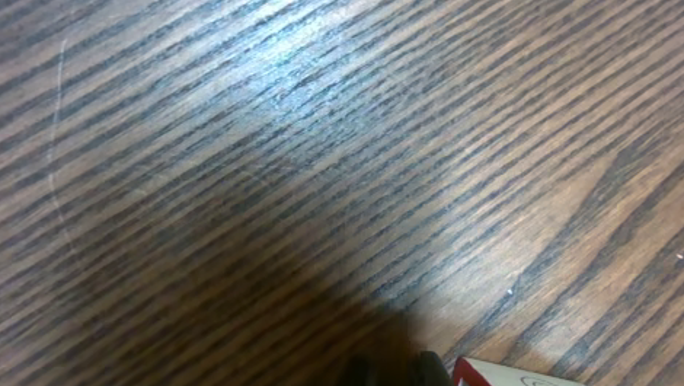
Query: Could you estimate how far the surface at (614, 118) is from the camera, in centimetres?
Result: Roughly 10.1 centimetres.
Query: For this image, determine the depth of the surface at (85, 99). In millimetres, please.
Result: Roughly 90 millimetres.
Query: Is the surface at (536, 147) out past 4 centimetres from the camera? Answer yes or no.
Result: Yes.
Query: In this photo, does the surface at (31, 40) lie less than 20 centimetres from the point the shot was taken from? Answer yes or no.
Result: Yes.
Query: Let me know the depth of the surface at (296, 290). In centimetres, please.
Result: Roughly 9.4 centimetres.
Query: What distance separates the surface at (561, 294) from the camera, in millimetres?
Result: Roughly 101 millimetres.
